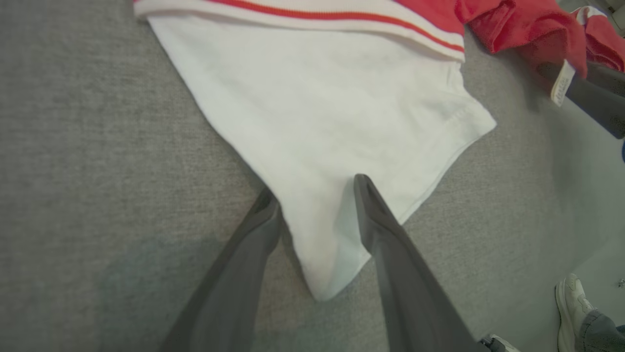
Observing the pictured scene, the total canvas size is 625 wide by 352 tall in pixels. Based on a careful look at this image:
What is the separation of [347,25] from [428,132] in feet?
0.22

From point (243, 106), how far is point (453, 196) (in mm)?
121

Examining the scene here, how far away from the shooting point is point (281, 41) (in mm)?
99

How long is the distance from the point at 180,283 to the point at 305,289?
4.5 cm

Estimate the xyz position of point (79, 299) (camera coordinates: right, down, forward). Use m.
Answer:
(-0.067, 0.038, 0.064)

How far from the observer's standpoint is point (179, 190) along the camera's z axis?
78 mm

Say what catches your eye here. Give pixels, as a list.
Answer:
- smooth grey floor (603,254)

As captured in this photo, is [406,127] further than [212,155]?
Yes

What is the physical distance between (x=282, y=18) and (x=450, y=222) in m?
0.13

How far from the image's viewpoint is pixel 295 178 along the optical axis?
9.6 centimetres

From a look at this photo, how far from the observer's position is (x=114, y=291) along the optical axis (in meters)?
0.07

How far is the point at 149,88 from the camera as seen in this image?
0.08m

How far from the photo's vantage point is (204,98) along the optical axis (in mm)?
84

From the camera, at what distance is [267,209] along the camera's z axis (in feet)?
0.28

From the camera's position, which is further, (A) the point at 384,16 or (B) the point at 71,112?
(A) the point at 384,16

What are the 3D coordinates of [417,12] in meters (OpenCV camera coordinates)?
(0.056, -0.082, 0.123)

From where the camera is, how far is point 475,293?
139mm

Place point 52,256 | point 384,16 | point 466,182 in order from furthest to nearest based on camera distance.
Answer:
point 466,182
point 384,16
point 52,256
